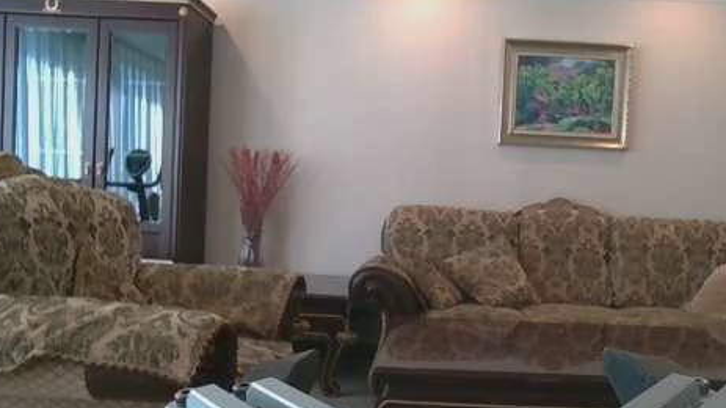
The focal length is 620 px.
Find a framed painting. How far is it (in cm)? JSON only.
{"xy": [565, 93], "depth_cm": 382.5}
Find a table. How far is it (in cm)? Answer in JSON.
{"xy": [554, 360], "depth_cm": 189.2}
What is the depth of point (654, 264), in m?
3.49
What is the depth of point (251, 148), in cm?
384.1
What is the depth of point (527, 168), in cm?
384.7
